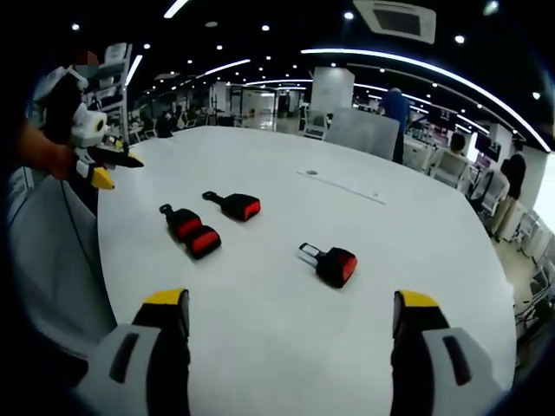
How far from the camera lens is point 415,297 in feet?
0.264

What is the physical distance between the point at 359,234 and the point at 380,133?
0.931m

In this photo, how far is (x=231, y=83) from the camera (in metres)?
5.428

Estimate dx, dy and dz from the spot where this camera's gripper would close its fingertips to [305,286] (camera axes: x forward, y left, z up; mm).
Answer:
(102, -25, -36)

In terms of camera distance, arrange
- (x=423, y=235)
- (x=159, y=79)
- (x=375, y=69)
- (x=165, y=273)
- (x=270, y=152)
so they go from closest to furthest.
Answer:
(x=165, y=273) → (x=423, y=235) → (x=270, y=152) → (x=375, y=69) → (x=159, y=79)

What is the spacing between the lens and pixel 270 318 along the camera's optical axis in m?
0.185

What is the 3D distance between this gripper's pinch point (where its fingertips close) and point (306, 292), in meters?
0.106

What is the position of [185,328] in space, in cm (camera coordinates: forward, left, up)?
(7.3, 5.3, -6.3)

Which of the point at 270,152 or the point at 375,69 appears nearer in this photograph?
the point at 270,152

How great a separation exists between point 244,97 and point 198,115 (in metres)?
1.771

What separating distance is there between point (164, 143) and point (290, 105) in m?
6.018

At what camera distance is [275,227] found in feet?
1.080

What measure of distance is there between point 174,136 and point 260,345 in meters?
1.533

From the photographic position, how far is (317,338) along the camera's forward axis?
0.166 meters

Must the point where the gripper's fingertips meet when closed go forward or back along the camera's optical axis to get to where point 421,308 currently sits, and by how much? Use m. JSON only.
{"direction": "back", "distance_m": 0.056}

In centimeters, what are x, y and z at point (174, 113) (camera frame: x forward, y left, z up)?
(470.7, 367.7, 336.1)

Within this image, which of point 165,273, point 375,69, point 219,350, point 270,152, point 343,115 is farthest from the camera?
point 375,69

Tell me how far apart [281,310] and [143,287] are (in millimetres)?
196

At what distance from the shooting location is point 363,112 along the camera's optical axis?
984 mm

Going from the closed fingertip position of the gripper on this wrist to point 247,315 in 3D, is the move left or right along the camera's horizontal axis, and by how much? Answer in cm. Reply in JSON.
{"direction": "left", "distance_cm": 4.6}

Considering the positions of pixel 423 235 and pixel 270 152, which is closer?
pixel 423 235

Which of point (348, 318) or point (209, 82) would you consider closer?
point (348, 318)

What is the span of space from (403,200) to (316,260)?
0.398 m

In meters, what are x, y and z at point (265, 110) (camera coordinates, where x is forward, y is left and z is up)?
(5.826, 0.645, 3.662)

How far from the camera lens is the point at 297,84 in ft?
18.266

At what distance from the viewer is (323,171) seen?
608mm

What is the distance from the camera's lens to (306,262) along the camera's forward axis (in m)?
0.265
